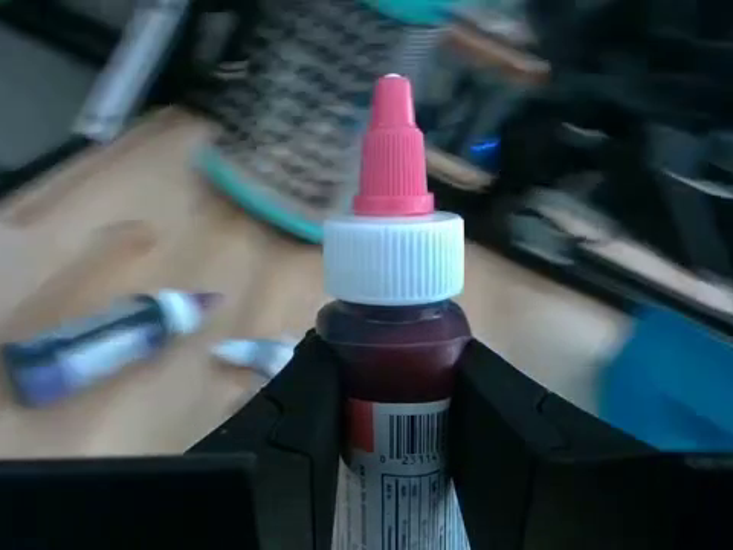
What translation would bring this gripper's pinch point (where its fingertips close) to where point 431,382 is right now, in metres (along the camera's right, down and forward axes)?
(0.004, 0.001, -0.024)

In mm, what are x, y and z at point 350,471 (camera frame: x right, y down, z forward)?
(-3, 36, 92)

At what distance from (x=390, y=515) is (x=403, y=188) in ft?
0.195

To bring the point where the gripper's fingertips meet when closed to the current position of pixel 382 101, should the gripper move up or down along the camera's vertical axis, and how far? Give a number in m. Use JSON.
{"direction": "up", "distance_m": 0.049}

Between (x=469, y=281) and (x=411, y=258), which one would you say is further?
(x=469, y=281)

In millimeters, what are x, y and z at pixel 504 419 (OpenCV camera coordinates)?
(19, 20, 68)

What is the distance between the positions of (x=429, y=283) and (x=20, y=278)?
0.296 metres

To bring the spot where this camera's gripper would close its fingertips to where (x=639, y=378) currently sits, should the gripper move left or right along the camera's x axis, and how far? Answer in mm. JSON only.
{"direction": "right", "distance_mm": 240}

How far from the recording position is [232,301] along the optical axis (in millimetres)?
340

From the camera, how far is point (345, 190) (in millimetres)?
389

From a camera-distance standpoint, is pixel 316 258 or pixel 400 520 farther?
pixel 316 258

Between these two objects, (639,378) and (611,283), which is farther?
(611,283)

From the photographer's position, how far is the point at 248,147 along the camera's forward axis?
1.265ft

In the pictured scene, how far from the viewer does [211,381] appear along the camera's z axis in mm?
289

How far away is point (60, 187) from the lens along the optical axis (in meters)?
0.354

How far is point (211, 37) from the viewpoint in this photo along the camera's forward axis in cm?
46.2

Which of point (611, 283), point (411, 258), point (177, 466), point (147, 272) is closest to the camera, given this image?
point (177, 466)

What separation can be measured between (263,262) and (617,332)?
36.6 centimetres

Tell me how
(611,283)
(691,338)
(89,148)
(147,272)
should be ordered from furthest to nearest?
(611,283)
(691,338)
(89,148)
(147,272)

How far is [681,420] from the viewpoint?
44.2 cm

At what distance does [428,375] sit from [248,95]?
338mm

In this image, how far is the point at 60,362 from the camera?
0.752ft

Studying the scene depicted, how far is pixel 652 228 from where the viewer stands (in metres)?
0.297

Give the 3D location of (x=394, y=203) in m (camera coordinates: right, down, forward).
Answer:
(0.005, -0.013, 0.089)

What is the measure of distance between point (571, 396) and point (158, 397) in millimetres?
316

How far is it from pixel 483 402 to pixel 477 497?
17mm

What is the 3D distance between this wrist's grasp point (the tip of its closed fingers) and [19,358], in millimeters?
201
